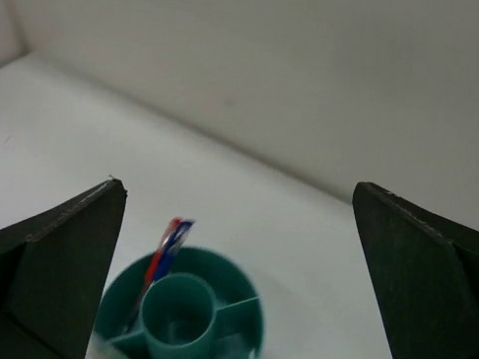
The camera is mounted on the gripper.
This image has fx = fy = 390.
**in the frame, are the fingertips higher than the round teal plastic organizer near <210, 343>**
Yes.

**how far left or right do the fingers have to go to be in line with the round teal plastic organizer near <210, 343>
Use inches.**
Left by 0.8 inches.

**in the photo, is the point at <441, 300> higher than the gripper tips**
No.

